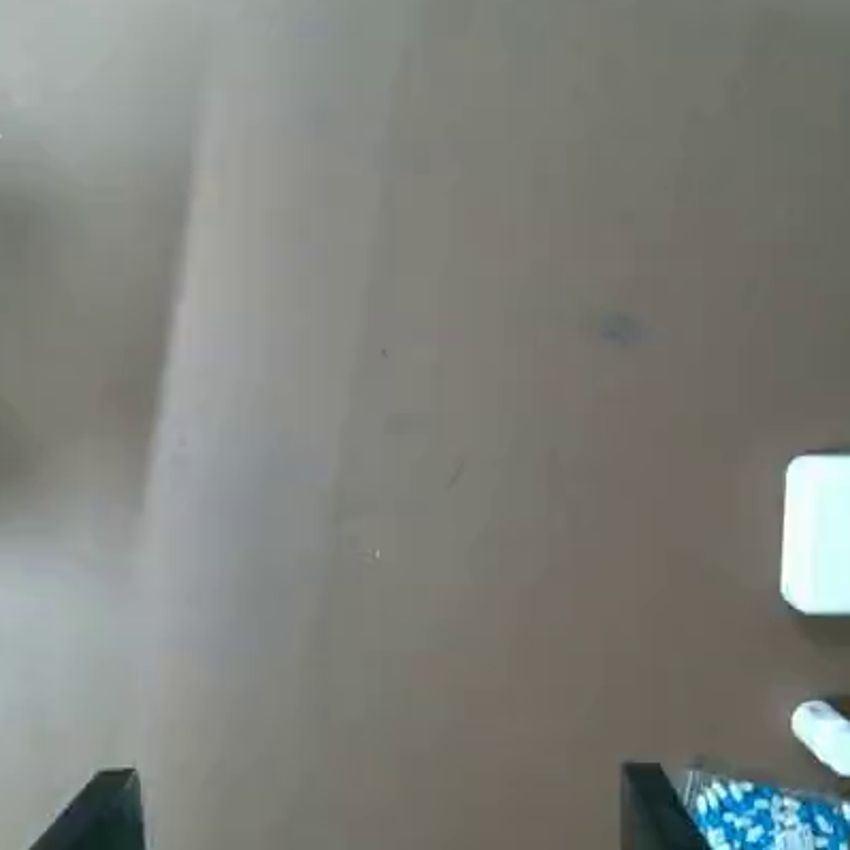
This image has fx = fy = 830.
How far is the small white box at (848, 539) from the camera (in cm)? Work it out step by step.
True size ≈ 10.8 cm
Endpoints: (848, 454), (848, 614)
Size in pixels = 614 - 454 = 160 px
Distance from the camera = focal length * true size / size in pixels = 830 * 10.8 / 160 = 56.0 cm
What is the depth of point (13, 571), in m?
0.591
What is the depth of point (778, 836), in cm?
60.2
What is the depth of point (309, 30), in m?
0.548
